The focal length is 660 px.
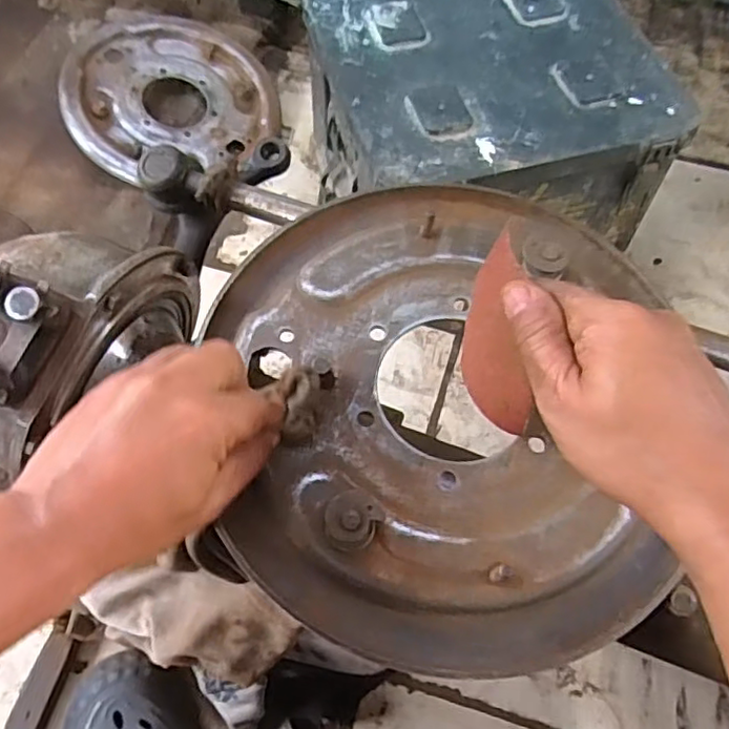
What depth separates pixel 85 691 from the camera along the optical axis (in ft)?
1.95

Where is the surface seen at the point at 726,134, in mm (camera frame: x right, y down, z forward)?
(536, -340, 967)

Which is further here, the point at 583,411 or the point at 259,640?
the point at 259,640

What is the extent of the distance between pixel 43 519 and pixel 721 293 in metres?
0.84

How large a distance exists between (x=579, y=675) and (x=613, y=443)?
1.637 feet

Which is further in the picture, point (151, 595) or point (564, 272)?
point (151, 595)

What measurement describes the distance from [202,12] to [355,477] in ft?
3.15

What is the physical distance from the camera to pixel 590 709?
2.074 ft

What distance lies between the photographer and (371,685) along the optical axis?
2.076 feet

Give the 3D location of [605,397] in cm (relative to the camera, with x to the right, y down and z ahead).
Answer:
(9.2, 1.3, 25.1)

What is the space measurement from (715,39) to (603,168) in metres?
0.53

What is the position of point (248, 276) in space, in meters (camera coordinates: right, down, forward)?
(-0.075, -0.056, 0.424)

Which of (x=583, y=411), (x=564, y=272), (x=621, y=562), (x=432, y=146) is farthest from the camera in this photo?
(x=432, y=146)

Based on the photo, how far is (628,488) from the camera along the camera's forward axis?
0.25 metres

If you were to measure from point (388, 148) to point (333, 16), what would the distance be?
0.21m

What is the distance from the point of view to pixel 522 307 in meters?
0.29

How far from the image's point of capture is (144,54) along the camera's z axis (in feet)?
3.08

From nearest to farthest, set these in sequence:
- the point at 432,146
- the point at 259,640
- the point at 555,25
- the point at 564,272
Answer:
the point at 564,272
the point at 259,640
the point at 432,146
the point at 555,25

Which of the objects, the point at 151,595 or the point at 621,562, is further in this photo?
the point at 151,595

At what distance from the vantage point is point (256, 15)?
103.9 cm

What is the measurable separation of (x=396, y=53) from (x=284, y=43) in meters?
0.39

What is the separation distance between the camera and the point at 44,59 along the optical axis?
39.74 inches

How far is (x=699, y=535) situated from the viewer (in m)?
0.23
